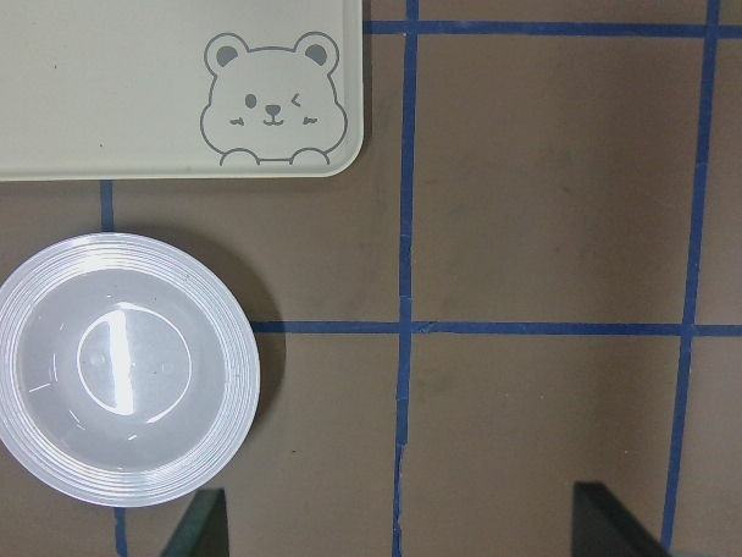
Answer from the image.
sideways offset the white round plate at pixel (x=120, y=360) vs gripper
[mm] Answer in a sentence.
=> Relative to the jaws, the side-to-side position of the white round plate is 207 mm left.
What's the approach-axis offset to the white round plate from the fingertips, in mm? Answer in a sentence.
=> The approach-axis offset between the TCP and the white round plate is 309 mm.
